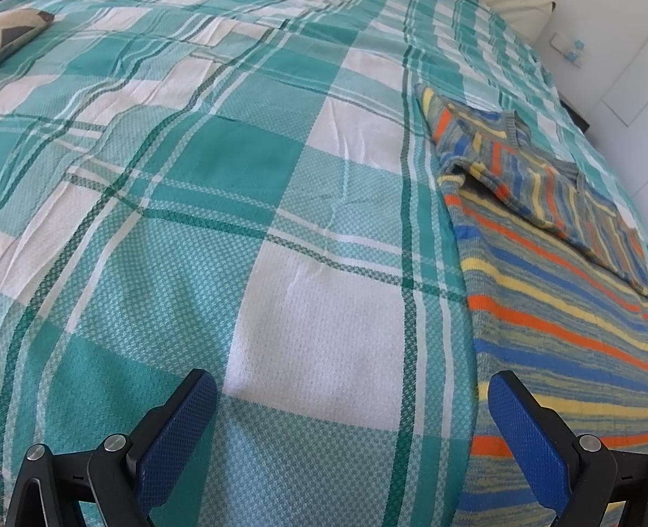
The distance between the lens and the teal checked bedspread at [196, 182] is 17.0 centimetres.
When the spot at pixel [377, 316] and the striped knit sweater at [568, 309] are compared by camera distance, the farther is the striped knit sweater at [568, 309].
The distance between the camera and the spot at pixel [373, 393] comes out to 12.9 centimetres.
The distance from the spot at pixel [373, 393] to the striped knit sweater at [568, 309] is 18.0 centimetres.
